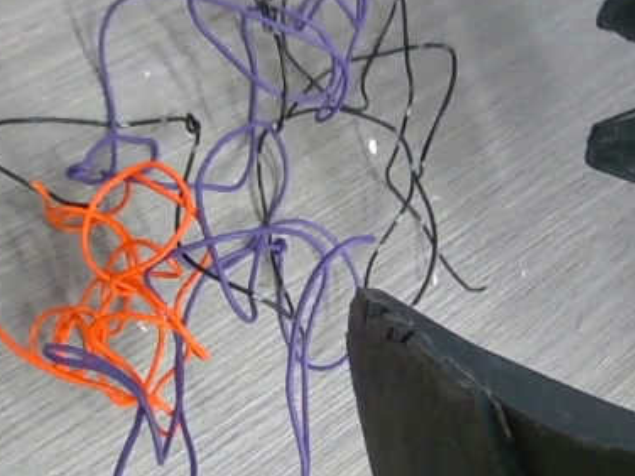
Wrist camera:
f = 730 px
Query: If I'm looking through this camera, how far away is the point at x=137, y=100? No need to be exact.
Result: 0.24 meters
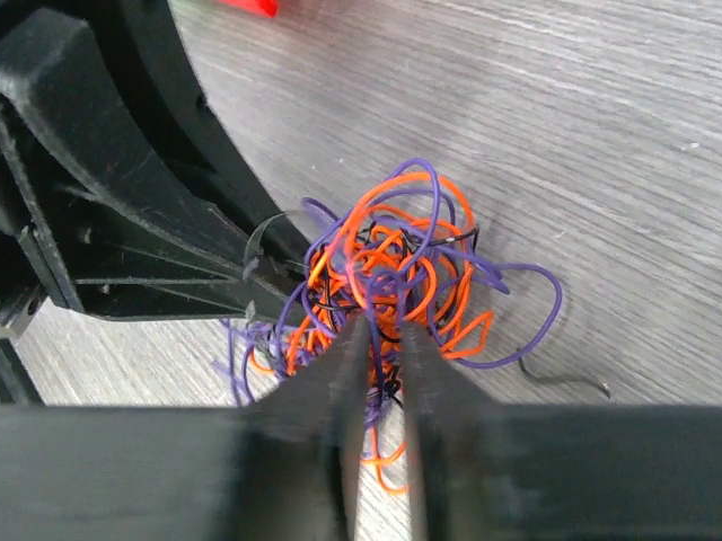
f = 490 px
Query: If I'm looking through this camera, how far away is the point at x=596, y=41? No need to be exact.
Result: 0.17 meters
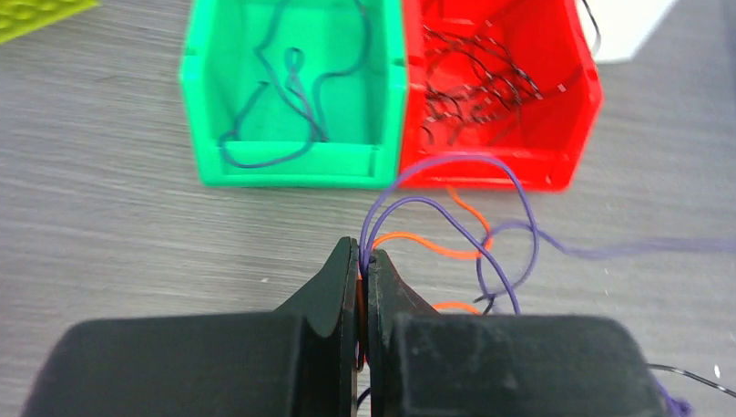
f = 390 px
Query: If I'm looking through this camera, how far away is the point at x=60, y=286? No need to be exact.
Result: 0.24 meters
